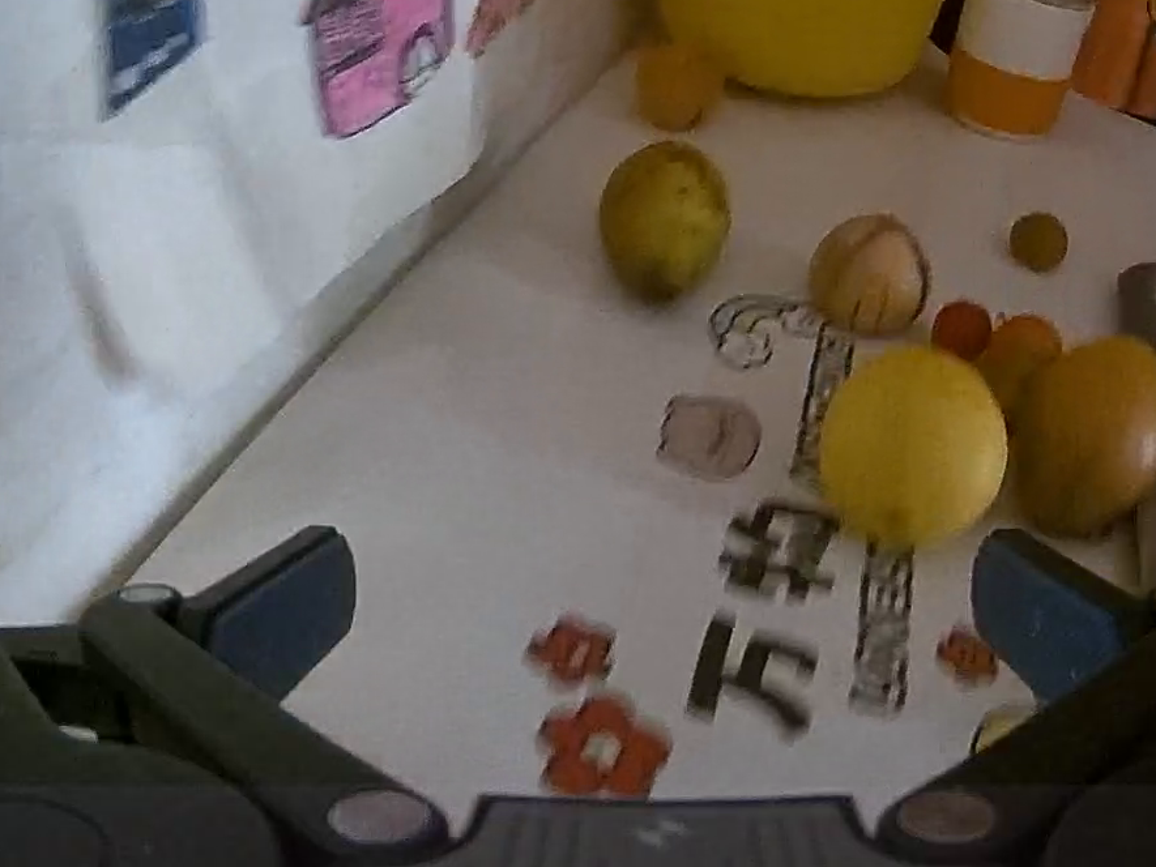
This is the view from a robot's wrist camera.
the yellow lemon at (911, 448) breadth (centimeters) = 5.9
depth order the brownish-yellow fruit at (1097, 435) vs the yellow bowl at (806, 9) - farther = yellow bowl
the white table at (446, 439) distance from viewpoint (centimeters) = 29.8
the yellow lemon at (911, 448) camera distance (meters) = 0.263
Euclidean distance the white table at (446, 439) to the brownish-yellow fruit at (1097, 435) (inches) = 8.0
